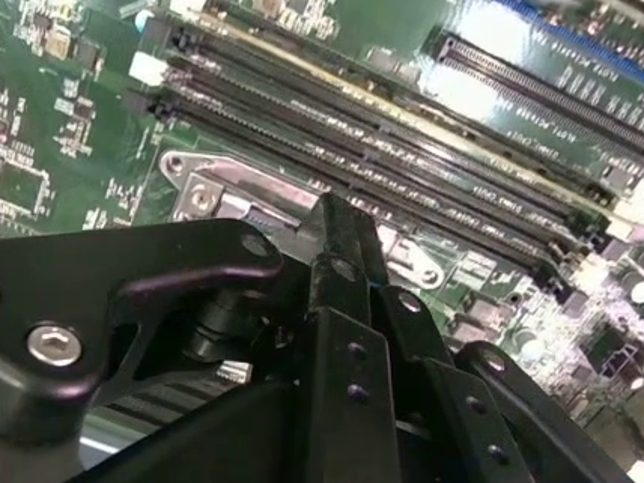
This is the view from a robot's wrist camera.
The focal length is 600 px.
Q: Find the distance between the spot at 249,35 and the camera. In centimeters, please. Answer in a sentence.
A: From the lens, the spot at 249,35 is about 17.5 centimeters away.
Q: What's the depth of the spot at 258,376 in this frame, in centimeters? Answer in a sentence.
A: The camera is separated from the spot at 258,376 by 10.8 centimeters.
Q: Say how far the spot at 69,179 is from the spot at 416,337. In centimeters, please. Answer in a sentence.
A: The vector from the spot at 69,179 to the spot at 416,337 has a length of 13.7 centimeters.
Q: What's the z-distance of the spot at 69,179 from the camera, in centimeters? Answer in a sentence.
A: The spot at 69,179 has a depth from the camera of 19.6 centimeters.
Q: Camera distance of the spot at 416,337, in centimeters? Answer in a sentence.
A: From the lens, the spot at 416,337 is about 11.4 centimeters away.
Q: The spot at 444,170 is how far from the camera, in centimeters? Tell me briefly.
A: The spot at 444,170 is at a depth of 19.4 centimeters.
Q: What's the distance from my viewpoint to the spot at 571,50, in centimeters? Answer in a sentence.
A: The estimated depth of the spot at 571,50 from the camera is 18.2 centimeters.
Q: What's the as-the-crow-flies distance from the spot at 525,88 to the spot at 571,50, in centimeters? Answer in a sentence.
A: The distance of the spot at 525,88 from the spot at 571,50 is about 2.0 centimeters.
